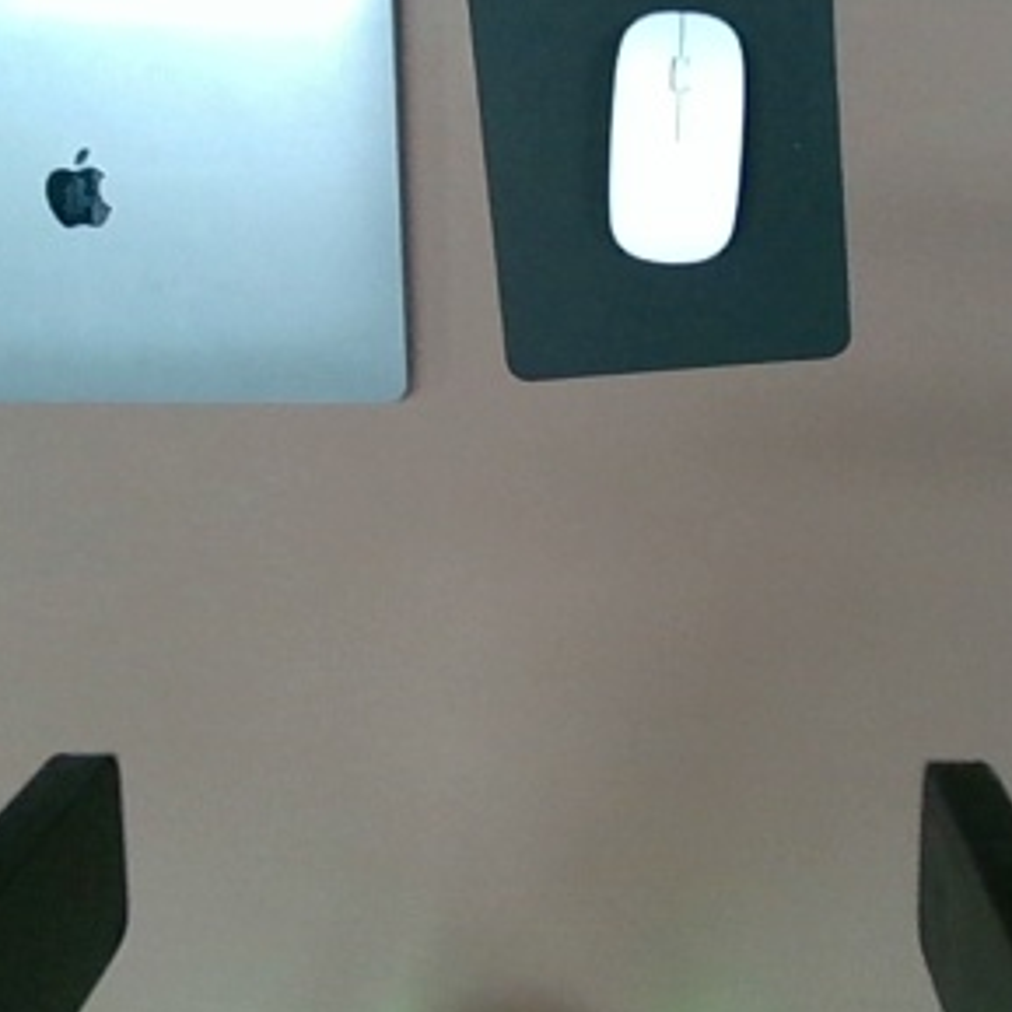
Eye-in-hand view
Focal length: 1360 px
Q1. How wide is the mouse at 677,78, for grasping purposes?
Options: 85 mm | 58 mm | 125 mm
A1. 58 mm

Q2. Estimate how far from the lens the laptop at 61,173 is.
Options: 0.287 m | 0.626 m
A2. 0.626 m

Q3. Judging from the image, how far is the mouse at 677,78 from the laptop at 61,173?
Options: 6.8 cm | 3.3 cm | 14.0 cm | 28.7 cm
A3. 28.7 cm

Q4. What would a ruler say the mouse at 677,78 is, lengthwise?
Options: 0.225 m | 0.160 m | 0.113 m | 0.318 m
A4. 0.113 m

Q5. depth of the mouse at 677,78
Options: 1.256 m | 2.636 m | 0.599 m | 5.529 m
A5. 0.599 m

